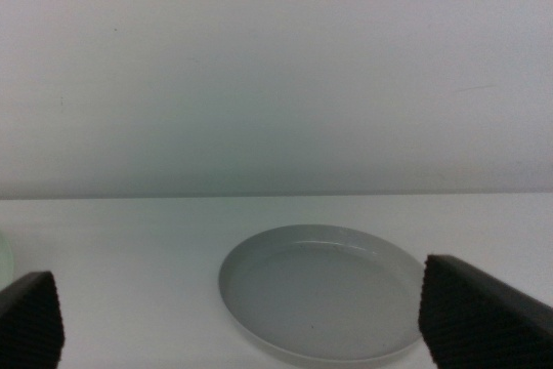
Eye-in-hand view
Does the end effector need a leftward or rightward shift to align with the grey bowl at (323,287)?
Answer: Right
